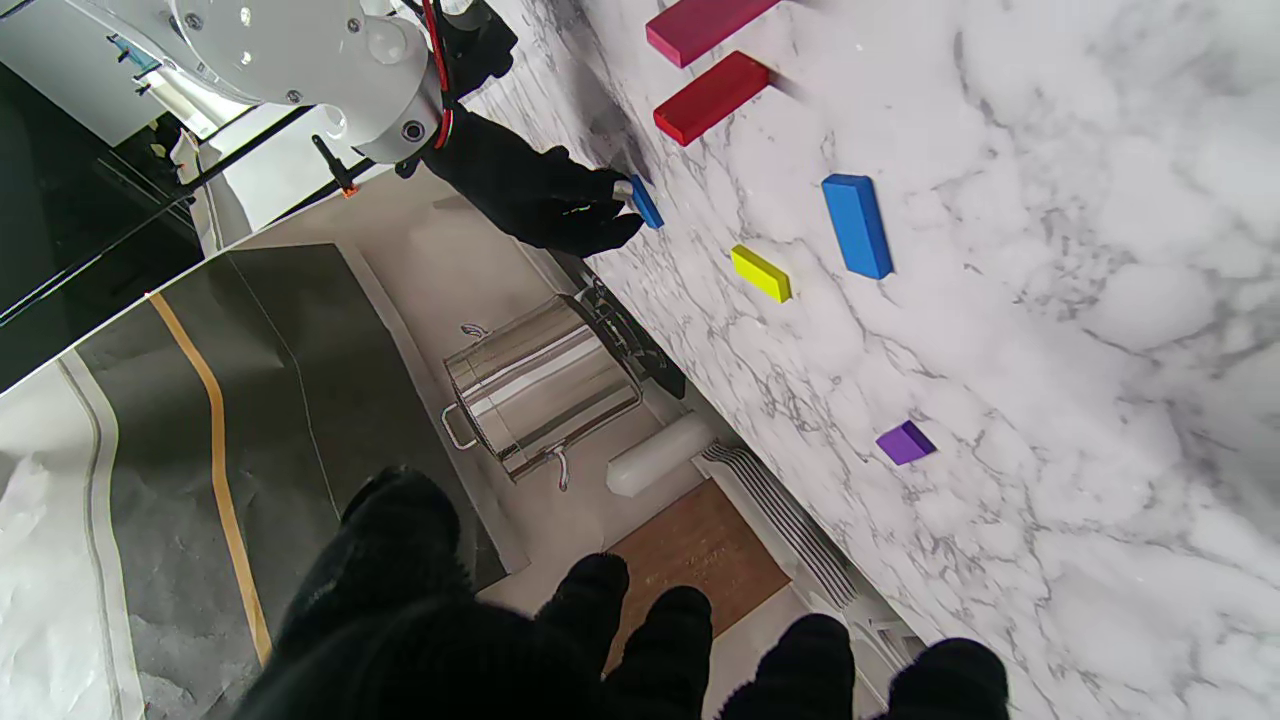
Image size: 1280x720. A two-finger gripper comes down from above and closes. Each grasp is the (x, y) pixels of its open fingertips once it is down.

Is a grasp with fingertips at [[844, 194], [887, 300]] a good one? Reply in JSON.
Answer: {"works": false, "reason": "finger_hits_object"}

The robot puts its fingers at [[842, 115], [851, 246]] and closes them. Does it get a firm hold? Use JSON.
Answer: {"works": false, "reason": "finger_hits_object"}

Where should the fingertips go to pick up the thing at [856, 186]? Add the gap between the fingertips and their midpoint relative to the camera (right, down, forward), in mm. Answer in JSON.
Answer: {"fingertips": [[824, 217], [903, 233]], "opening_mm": 43, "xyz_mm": [94, -64, 220]}

